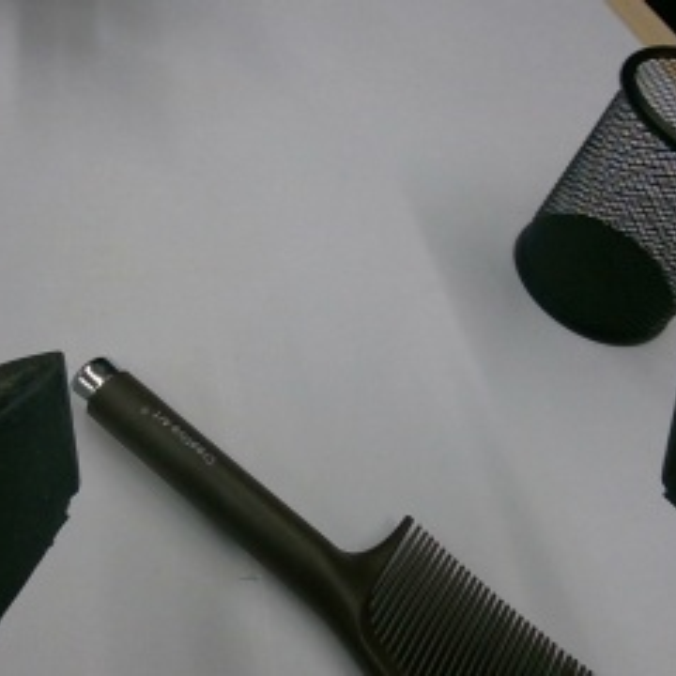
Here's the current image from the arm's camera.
Query: What is the maximum extent of the long handle @ (285, 545)?
Result: Around 11.1cm
Query: gripper aperture needed for the long handle @ (285, 545)?
Result: Around 1.8cm
Query: What distance is the long handle @ (285, 545) from the camera at?
Result: Around 18.6cm
